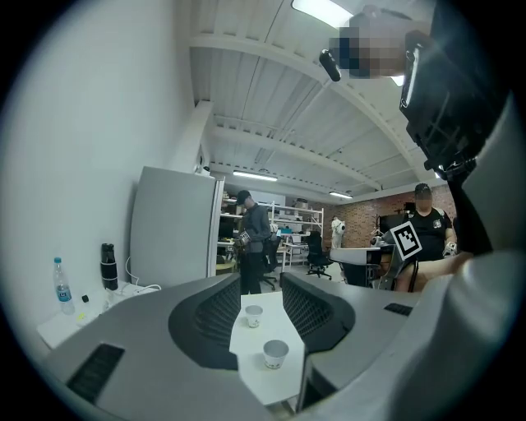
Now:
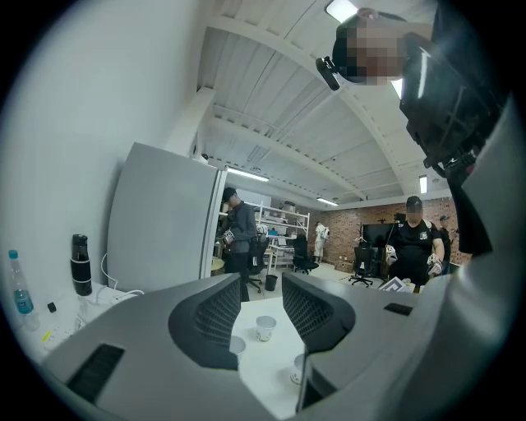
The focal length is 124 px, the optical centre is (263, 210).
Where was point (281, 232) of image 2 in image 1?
[296, 229]
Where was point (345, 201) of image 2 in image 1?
[359, 193]
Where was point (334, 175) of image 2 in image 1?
[344, 167]
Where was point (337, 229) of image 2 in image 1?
[354, 223]
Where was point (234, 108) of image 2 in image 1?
[233, 115]
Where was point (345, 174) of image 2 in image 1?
[355, 165]
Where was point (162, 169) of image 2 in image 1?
[169, 187]
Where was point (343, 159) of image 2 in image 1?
[350, 151]
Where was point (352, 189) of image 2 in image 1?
[364, 180]
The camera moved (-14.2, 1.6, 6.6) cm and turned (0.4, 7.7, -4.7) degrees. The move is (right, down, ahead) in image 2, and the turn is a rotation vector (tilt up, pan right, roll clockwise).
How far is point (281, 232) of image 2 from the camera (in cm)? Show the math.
Match in image 1: (296, 229)
Lens distortion: small
Corrected for the turn = (296, 229) rotated by (-0.4, -7.7, 4.7) degrees = (277, 231)
Shift in x = 277 - 281 = -4 px, too small to triangulate
Depth by eye ≈ 462.3 cm
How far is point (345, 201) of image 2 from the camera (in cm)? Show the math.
Match in image 1: (359, 193)
Lens distortion: too large to triangulate
Depth by eye ≈ 497.8 cm
